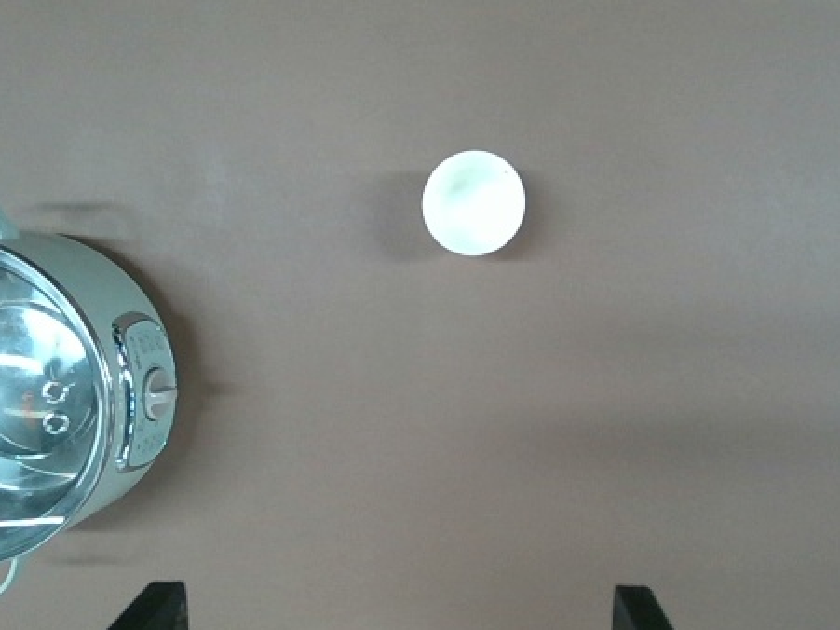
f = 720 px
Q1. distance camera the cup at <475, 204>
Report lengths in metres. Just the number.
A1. 0.576

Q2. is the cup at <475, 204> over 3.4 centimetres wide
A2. yes

